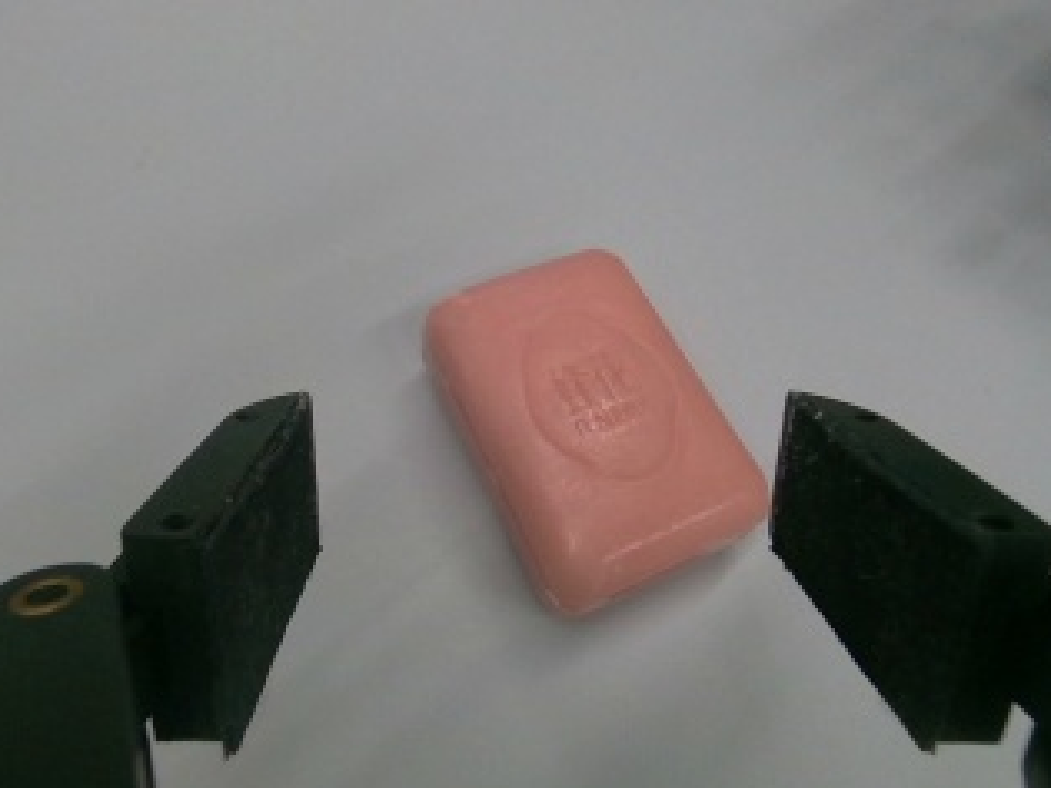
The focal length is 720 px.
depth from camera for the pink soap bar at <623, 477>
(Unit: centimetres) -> 15.0 cm
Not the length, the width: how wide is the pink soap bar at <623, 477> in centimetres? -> 5.3 cm
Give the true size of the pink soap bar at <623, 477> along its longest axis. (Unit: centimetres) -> 7.5 cm
